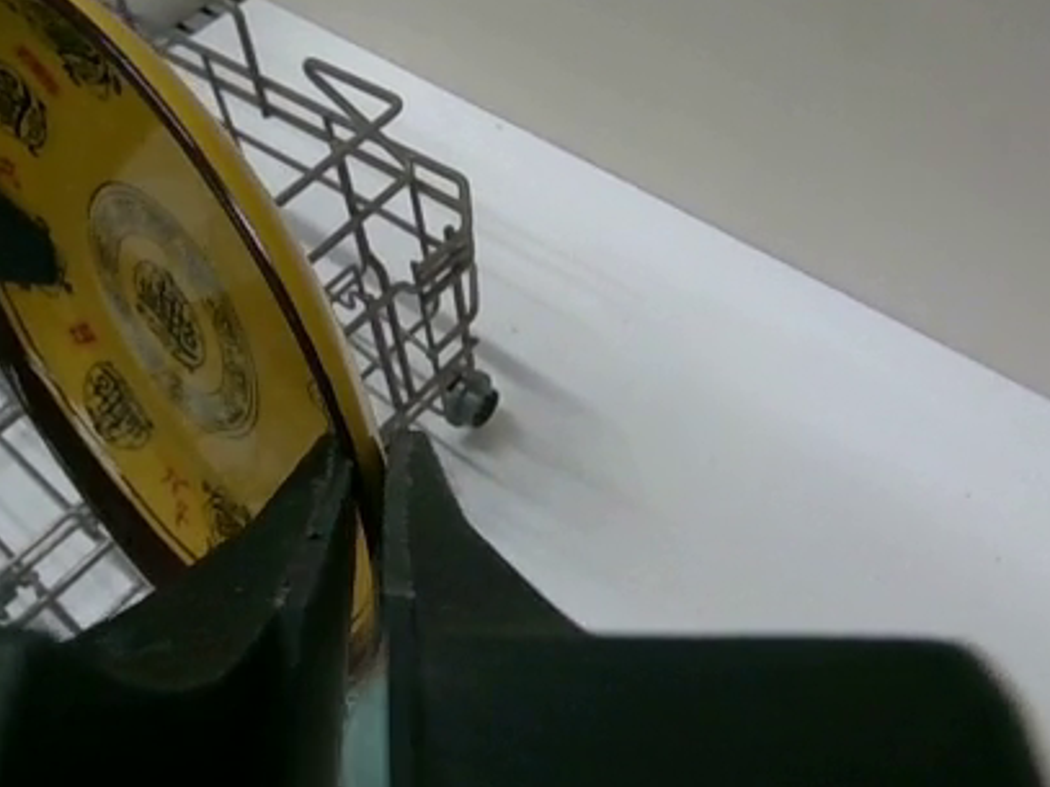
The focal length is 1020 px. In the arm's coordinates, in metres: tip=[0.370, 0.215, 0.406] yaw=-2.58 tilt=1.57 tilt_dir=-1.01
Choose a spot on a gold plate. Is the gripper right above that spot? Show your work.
Gold plate: at (179, 365)
Spot straight below the gripper: (372, 455)
Offset right in the picture ≈ -0.047 m
Offset up in the picture ≈ 0.049 m
Picture right, in the arm's axes = (cos(yaw), sin(yaw)) = (cos(-2.58), sin(-2.58)) = (-0.846, -0.533)
Picture up, in the arm's axes = (-sin(yaw), cos(yaw)) = (0.533, -0.846)
Move = offset right × picture right + offset up × picture up = -0.047 × (-0.846, -0.533) + 0.049 × (0.533, -0.846) = (0.066, -0.016) m
Target = tip + move = (0.370, 0.215) + (0.066, -0.016) = (0.436, 0.199) m
Distance to move = √(0.066² + (-0.016)²) = 0.068 m
Lined up (within 0.02 m)? 0.068 ≥ 0.02, so no
